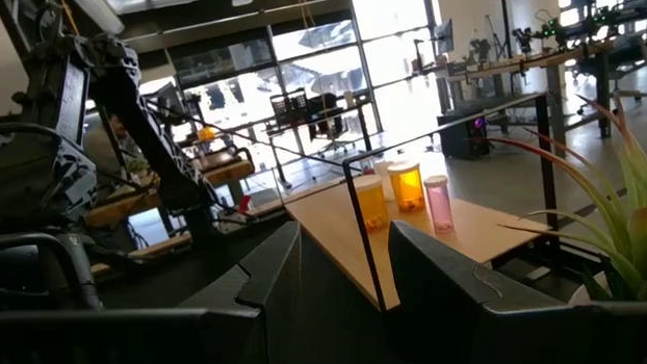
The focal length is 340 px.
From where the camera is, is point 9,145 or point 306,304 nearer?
point 9,145

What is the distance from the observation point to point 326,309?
1.346 feet

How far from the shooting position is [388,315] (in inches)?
12.28

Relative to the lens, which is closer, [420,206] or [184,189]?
[420,206]

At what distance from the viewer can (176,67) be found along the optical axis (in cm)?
413.2

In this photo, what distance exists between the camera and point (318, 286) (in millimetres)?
463

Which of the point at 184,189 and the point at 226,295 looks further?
the point at 184,189

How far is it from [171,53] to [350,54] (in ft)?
7.436

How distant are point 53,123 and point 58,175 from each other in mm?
68

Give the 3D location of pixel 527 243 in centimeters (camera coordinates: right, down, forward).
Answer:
(21.6, 6.5, 35.4)

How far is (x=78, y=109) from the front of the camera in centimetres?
37.1

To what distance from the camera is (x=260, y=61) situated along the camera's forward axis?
4.316 meters

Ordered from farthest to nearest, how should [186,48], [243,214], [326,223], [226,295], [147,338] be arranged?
1. [186,48]
2. [243,214]
3. [326,223]
4. [226,295]
5. [147,338]

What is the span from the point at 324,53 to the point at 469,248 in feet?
14.776

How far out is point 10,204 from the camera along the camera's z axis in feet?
0.920

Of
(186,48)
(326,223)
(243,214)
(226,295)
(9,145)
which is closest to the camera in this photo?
(226,295)

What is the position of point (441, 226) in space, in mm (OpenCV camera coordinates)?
(145, 54, 414)

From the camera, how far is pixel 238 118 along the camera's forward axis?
4332 mm

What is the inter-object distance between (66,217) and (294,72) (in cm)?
442.3

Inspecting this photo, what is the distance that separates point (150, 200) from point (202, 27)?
10.374ft

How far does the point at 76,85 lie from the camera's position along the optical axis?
0.389 meters

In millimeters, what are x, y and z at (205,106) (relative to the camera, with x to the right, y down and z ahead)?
(-1483, -947, 4241)

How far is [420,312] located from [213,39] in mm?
4687
